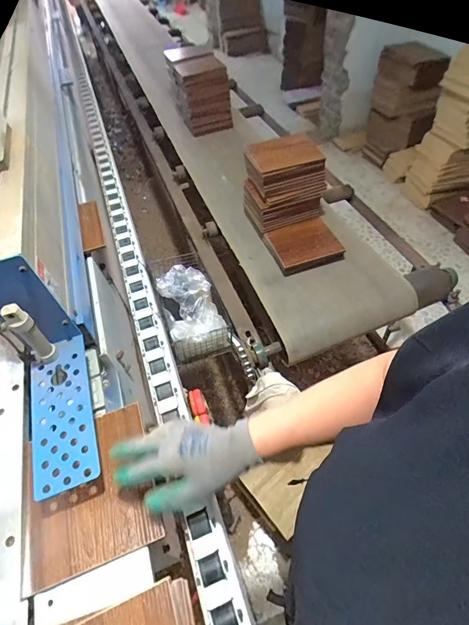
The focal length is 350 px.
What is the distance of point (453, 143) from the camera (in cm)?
138.4

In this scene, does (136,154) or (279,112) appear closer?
(279,112)

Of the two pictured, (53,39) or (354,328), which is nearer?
(354,328)

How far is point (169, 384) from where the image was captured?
1.884ft

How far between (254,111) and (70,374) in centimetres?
125.0

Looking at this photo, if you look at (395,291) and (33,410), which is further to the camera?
(395,291)

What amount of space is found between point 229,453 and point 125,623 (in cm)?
18.8

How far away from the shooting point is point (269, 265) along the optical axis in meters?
1.01

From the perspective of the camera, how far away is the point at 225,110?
1.22m

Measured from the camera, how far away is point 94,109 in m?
1.12

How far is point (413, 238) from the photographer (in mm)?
1886

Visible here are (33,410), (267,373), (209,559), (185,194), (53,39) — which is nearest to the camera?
(209,559)

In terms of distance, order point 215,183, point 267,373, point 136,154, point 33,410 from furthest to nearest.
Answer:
point 136,154, point 215,183, point 267,373, point 33,410

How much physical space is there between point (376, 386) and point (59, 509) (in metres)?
0.43

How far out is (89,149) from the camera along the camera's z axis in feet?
4.18

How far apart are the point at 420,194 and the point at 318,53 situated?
0.93 metres

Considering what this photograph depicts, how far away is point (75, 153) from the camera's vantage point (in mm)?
1044

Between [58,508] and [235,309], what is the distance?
687 millimetres

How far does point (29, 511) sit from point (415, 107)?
6.098 ft

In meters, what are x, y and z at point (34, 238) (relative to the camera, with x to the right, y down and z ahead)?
(-0.273, -0.102, 0.485)

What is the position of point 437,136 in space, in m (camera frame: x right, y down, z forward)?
(0.751, -0.651, 1.272)

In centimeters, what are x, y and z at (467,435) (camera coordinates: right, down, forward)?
(13.2, 7.0, 19.7)

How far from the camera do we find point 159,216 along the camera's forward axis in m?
2.18
